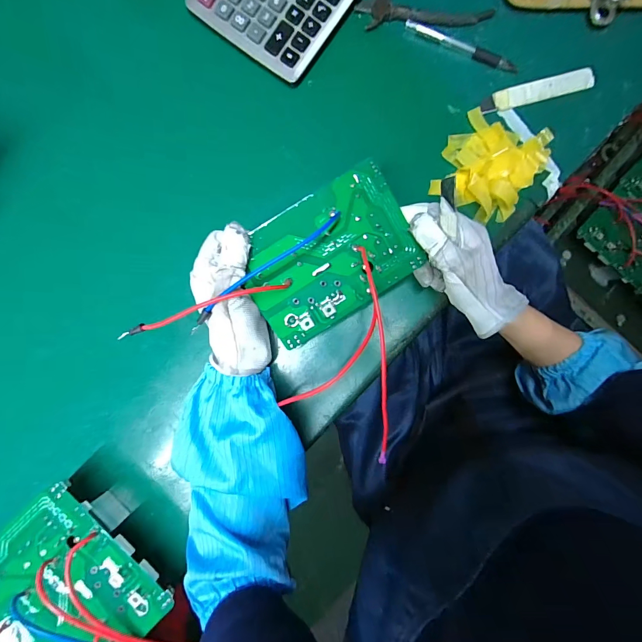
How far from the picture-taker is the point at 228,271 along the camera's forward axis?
0.282 metres

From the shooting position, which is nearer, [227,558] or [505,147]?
[227,558]

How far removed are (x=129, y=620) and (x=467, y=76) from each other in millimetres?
648

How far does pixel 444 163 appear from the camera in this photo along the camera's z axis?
38.7 cm

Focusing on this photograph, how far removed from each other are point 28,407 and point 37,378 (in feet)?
0.117

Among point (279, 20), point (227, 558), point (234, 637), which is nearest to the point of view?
point (234, 637)

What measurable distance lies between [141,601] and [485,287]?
0.417m

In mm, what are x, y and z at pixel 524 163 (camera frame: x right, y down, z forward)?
(225, -174, 381)

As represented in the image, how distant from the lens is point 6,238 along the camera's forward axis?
0.393m

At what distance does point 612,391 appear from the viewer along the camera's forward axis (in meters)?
0.296

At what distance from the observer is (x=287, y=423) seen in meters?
0.300

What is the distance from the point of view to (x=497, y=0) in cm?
39.0

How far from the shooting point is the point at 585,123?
395 mm

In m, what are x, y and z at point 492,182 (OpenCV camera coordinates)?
(0.184, -0.149, 0.368)

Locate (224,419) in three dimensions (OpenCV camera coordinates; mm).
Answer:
(-85, 86, 301)

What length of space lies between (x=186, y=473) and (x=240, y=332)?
128 millimetres

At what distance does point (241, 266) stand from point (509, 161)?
0.316 meters

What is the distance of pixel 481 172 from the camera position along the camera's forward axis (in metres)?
0.371

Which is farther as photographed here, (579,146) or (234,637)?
(579,146)

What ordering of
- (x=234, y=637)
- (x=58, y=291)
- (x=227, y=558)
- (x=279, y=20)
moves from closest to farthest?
(x=234, y=637), (x=227, y=558), (x=279, y=20), (x=58, y=291)

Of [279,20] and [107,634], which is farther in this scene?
[279,20]

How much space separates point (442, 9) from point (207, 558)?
612 millimetres

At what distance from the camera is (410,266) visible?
33.0 centimetres
